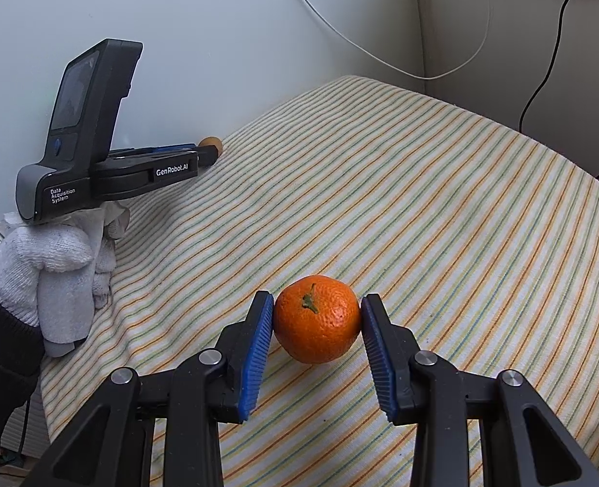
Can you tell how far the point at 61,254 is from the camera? Roughly 0.135 meters.
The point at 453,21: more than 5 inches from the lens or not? Yes.
